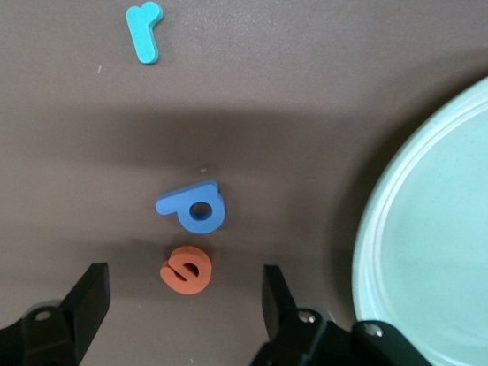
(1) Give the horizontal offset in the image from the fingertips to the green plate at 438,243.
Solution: 0.129m to the right, roughly.
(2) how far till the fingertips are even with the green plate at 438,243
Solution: 0.011m along the approach axis.
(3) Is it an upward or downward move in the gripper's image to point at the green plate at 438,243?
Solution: Up, as the camera sees it.
